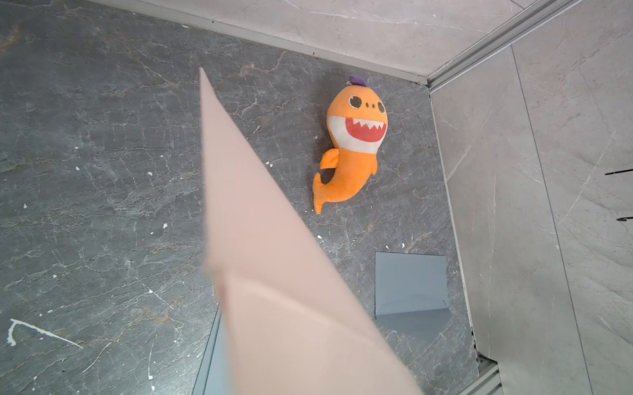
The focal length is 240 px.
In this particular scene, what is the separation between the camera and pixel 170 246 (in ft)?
1.100

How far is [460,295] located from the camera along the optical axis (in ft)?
1.946

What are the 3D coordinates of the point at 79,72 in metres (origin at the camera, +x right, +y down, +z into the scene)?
(-0.301, -0.150, 0.317)

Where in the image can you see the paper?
(265,246)

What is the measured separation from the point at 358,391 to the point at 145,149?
1.225 ft

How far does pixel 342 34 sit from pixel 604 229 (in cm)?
62.0

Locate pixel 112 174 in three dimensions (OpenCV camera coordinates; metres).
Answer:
(-0.258, -0.027, 0.318)

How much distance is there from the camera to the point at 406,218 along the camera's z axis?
545mm

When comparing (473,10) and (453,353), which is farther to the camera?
(453,353)

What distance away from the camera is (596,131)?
0.433 m

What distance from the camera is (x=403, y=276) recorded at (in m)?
0.515

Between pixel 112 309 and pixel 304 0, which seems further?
pixel 304 0

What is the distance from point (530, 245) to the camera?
1.774 feet

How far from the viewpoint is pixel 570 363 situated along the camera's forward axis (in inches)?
19.50

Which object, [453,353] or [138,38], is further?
[453,353]

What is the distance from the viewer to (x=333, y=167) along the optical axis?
445 millimetres

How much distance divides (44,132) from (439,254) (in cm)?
71.1

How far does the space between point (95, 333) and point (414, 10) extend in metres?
0.680
